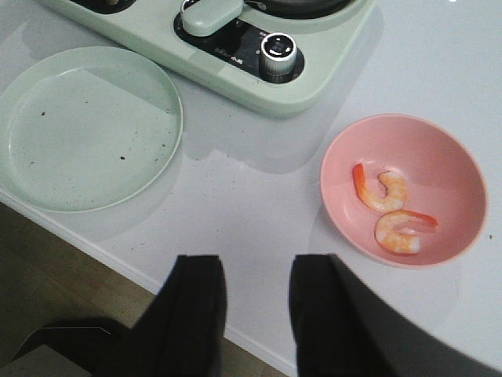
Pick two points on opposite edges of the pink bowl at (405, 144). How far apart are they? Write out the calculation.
Actual size: about 13.1 cm
Edges: (343, 131), (463, 251)
Apparent size = sqrt((463 - 343)^2 + (251 - 131)^2) = 170 px
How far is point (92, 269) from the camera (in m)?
1.10
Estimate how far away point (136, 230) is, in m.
0.35
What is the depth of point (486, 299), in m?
0.34
